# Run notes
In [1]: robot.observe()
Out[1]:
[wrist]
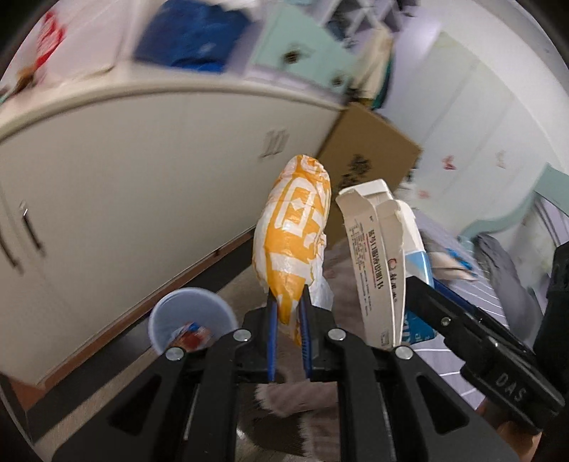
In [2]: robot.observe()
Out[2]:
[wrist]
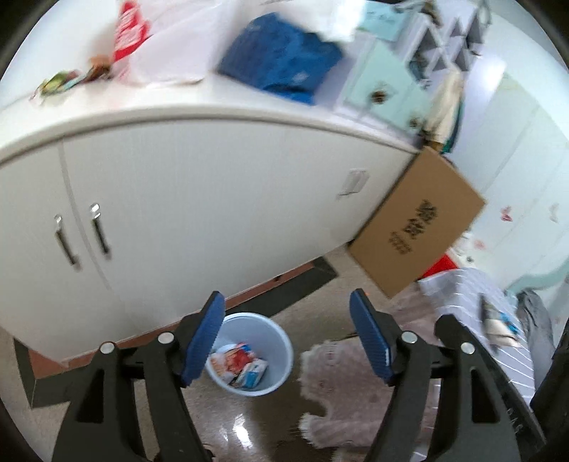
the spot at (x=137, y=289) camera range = 424 millimetres
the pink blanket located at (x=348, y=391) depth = 415 millimetres
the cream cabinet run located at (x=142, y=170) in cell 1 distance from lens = 355 millimetres
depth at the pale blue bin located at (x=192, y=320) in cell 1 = 702 millimetres
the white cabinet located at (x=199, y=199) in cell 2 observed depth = 370 millimetres
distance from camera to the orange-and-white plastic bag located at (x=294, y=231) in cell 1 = 122 millimetres
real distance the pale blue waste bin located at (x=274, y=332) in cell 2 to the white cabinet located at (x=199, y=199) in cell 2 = 445 millimetres
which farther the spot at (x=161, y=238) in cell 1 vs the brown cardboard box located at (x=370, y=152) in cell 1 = The brown cardboard box located at (x=370, y=152) in cell 1
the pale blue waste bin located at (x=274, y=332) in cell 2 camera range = 611 millimetres
